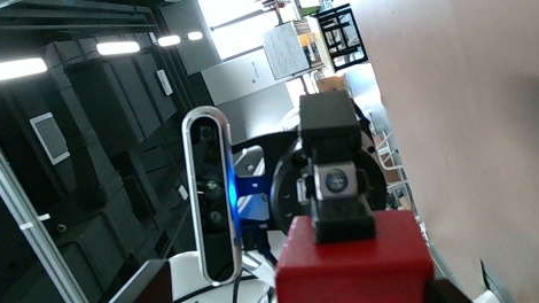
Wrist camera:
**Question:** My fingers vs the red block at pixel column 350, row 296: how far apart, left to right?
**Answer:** right 0.015 meters

